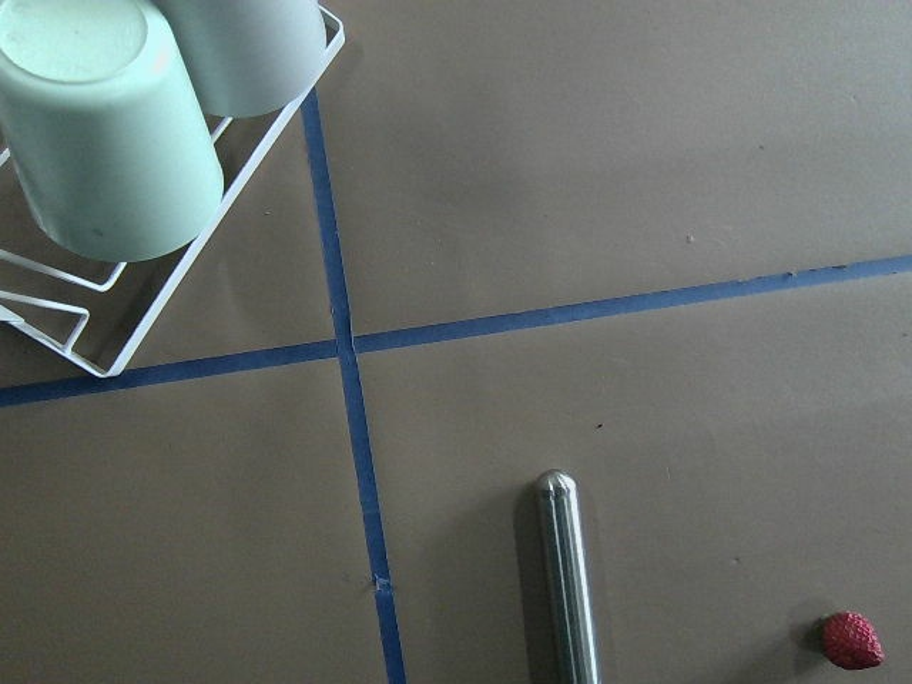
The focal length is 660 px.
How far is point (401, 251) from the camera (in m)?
0.368
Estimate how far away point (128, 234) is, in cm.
25.1
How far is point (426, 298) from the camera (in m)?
0.369
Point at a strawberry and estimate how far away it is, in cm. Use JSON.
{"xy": [852, 647], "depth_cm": 37.0}
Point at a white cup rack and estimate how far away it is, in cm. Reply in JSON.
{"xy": [10, 317], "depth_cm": 33.8}
